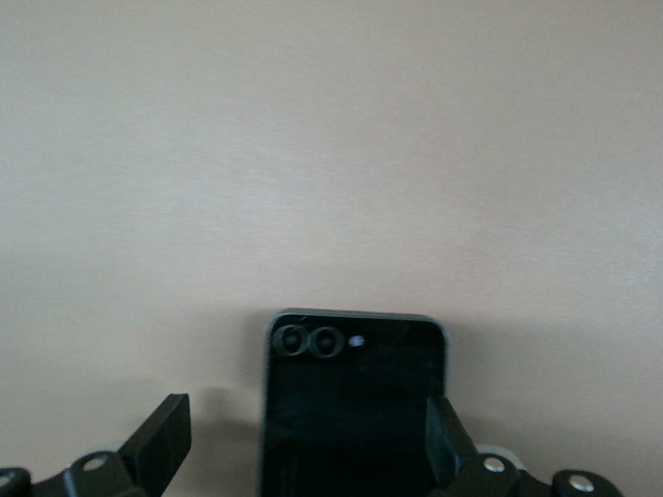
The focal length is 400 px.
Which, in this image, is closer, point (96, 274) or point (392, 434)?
point (392, 434)

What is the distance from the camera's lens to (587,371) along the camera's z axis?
171 mm

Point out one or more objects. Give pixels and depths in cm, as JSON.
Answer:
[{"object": "square black folded phone", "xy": [352, 404], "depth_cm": 14.9}]

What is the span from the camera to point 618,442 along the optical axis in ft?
0.557

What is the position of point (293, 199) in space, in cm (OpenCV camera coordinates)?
(-1.8, -2.3, 17.4)

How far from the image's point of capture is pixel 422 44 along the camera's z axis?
17.5 cm

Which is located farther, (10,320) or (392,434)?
(10,320)

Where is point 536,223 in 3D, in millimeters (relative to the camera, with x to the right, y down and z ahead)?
(87, -13, 173)

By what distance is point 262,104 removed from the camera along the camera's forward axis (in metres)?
0.175

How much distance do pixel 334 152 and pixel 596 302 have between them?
13.1 cm

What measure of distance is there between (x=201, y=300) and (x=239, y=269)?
2.1 centimetres

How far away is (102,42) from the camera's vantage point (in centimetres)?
17.6

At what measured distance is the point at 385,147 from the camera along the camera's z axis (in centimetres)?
17.4

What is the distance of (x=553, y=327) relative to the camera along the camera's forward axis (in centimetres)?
17.1

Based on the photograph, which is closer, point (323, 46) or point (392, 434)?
point (392, 434)

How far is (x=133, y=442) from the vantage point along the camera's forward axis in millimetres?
116

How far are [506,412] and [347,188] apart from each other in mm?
117

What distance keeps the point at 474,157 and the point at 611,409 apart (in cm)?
12.3
